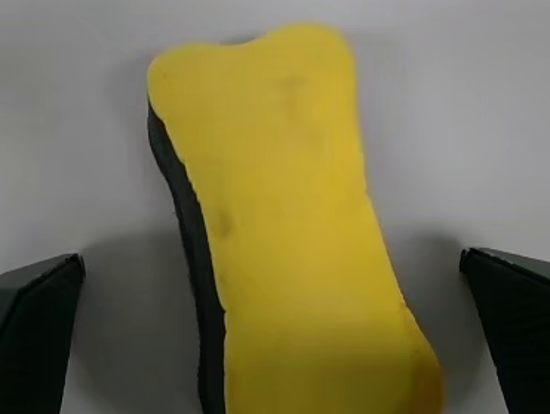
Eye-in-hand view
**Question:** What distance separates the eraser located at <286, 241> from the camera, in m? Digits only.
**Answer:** 0.093

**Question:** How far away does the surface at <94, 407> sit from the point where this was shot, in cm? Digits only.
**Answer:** 9.9

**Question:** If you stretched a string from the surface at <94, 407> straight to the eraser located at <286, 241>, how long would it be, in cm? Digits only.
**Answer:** 4.5

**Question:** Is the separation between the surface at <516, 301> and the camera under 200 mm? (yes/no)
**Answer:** yes

